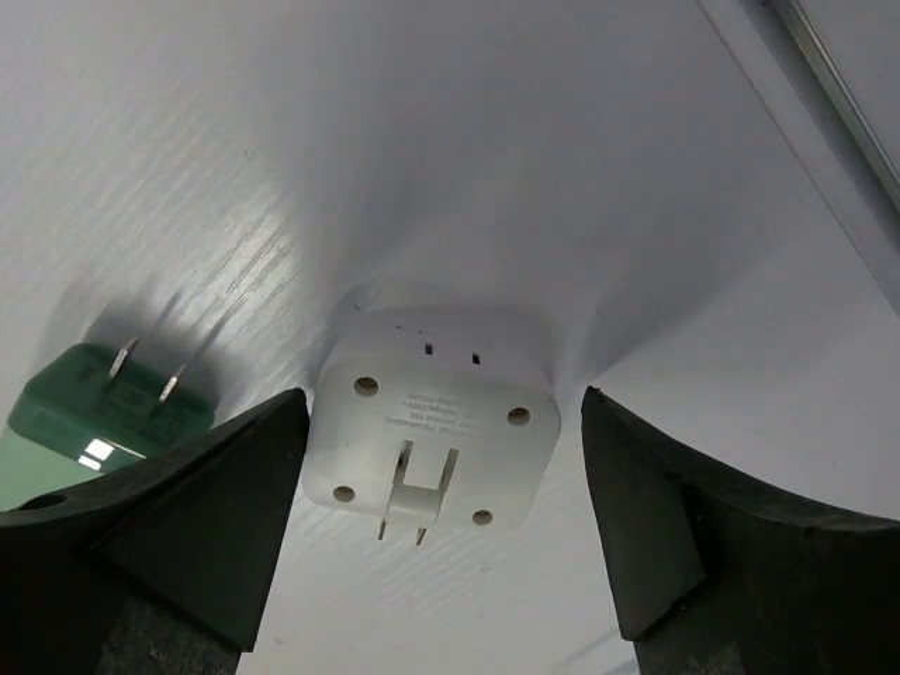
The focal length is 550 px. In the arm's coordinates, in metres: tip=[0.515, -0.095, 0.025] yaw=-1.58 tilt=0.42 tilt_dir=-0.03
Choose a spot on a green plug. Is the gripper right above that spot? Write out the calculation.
Green plug: pixel (106, 408)
Where the gripper would land: (441, 403)
Error right in the picture: about -0.080 m
Error up in the picture: about 0.009 m
Picture right, in the arm's axes = (cos(yaw), sin(yaw)) = (cos(-1.58), sin(-1.58)) = (-0.009, -1.000)
Picture up, in the arm's axes = (-sin(yaw), cos(yaw)) = (1.000, -0.009)
Move = error right * picture right + error up * picture up = -0.080 * (-0.009, -1.000) + 0.009 * (1.000, -0.009) = (0.010, 0.080) m
New position = tip + move = (0.515, -0.095) + (0.010, 0.080) = (0.525, -0.015) m
Length of the move = sqrt(0.010^2 + 0.080^2) = 0.081 m
Lined up (within 0.02 m)? 0.081 >= 0.02, so no
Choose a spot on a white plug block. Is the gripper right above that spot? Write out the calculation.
White plug block: pixel (422, 373)
Where the gripper would land: (441, 403)
Error right in the picture: about -0.003 m
Error up in the picture: about 0.016 m
Picture right, in the arm's axes = (cos(yaw), sin(yaw)) = (cos(-1.58), sin(-1.58)) = (-0.009, -1.000)
Picture up, in the arm's axes = (-sin(yaw), cos(yaw)) = (1.000, -0.009)
Move = error right * picture right + error up * picture up = -0.003 * (-0.009, -1.000) + 0.016 * (1.000, -0.009) = (0.016, 0.003) m
New position = tip + move = (0.515, -0.095) + (0.016, 0.003) = (0.531, -0.092) m
Length of the move = sqrt(0.016^2 + 0.003^2) = 0.016 m
Lined up (within 0.02 m)? 0.016 < 0.02, so yes
